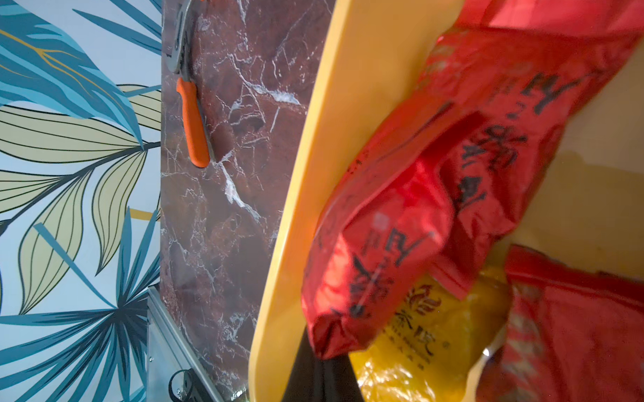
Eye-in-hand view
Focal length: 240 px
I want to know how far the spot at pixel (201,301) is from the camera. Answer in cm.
approx. 32.1 centimeters
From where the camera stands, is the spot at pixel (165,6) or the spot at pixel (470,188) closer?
the spot at pixel (470,188)
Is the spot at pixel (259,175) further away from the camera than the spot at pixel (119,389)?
nope
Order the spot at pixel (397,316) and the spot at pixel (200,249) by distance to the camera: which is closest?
the spot at pixel (397,316)
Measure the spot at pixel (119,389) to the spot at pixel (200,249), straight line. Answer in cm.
approx. 44.3 centimeters
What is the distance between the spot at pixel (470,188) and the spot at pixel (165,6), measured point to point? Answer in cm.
approx. 44.9 centimeters
